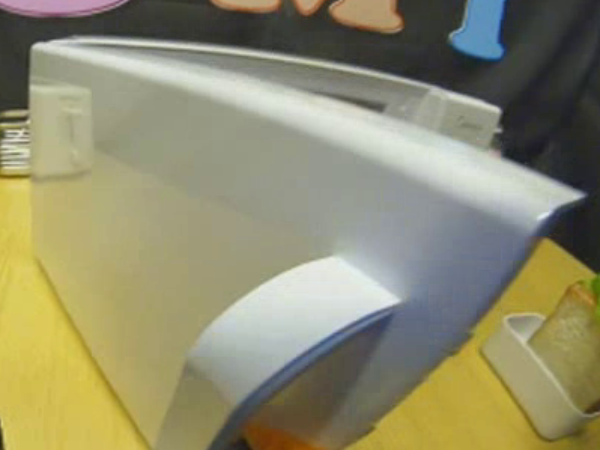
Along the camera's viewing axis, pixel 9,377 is 232 millimetres out.
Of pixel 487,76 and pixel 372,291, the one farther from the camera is pixel 487,76.
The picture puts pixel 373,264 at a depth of 105 millimetres.
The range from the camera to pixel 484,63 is 880 millimetres.
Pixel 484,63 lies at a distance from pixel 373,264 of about 942 millimetres.
